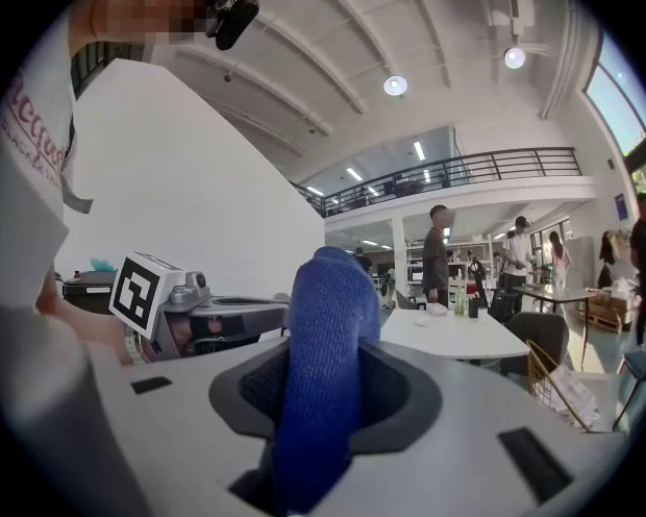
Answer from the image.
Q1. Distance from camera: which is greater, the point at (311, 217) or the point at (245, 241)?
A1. the point at (311, 217)

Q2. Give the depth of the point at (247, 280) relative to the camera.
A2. 1.69 meters

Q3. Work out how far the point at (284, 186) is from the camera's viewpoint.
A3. 2.24 meters

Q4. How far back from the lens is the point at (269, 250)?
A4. 1.96 meters

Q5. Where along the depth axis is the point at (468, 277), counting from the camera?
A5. 2.71 meters

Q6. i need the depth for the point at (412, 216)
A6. 3.46 meters

